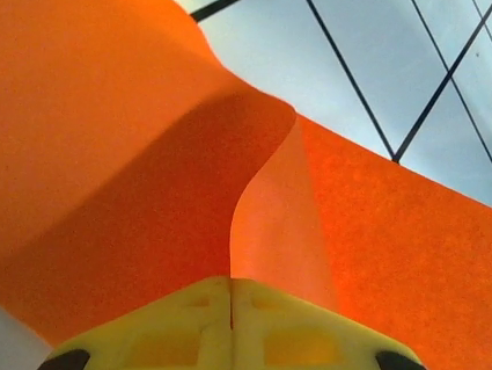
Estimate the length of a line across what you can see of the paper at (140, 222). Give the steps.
Actual span: about 9.7 cm
Opposite edges: (52, 341), (244, 84)
Apparent span = sqrt((244 - 52)^2 + (341 - 84)^2) = 321 px
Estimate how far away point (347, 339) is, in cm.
6.8
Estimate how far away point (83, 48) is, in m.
0.125
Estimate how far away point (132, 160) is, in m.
0.127
